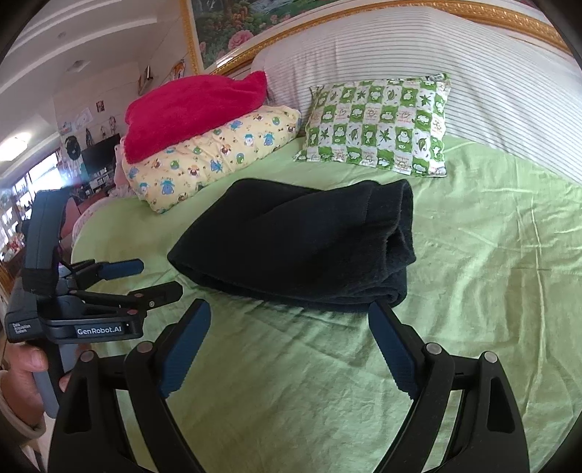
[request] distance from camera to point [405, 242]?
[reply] roughly 6.0 in
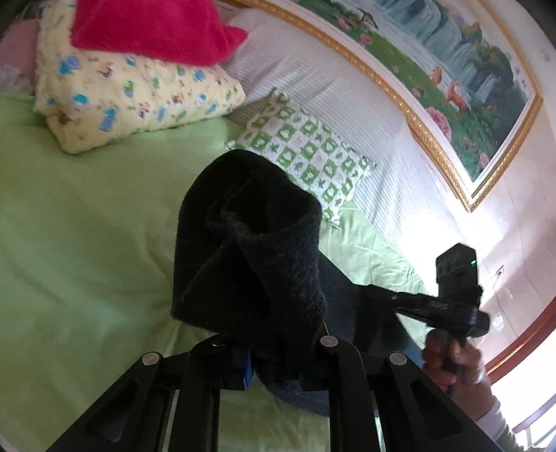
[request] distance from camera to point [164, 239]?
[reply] roughly 9.8 in
